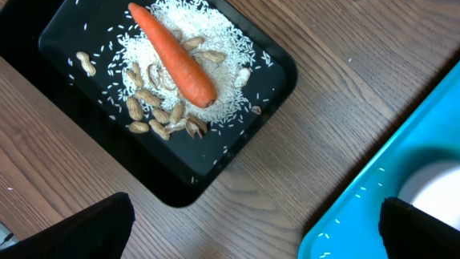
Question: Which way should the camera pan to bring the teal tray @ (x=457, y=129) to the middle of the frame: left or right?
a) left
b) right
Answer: b

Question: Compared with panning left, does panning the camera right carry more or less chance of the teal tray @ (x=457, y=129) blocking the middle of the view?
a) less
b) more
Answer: b

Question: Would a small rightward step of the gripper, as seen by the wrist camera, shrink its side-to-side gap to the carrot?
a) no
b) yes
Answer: a

